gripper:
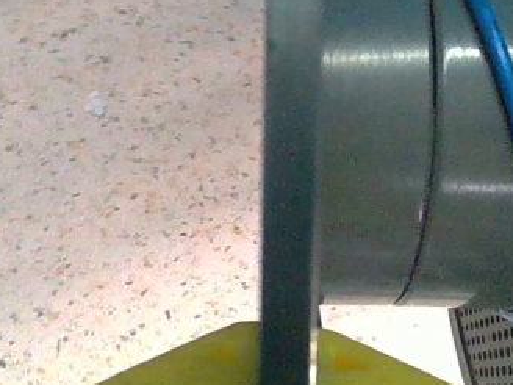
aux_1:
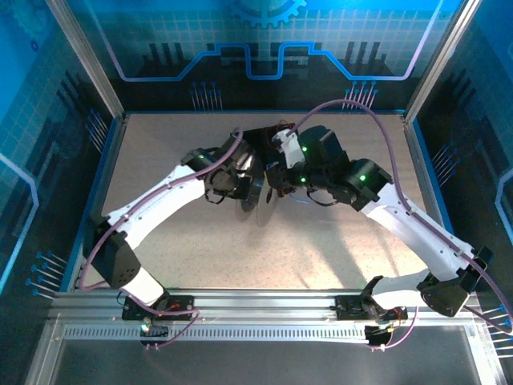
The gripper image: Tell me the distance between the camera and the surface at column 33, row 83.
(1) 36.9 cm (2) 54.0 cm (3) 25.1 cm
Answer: 3
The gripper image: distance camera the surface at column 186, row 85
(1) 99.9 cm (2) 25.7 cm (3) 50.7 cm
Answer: 2
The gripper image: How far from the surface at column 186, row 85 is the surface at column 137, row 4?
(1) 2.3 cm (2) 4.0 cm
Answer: 2
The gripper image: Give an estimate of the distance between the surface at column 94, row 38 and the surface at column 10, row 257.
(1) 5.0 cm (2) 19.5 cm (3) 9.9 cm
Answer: 3
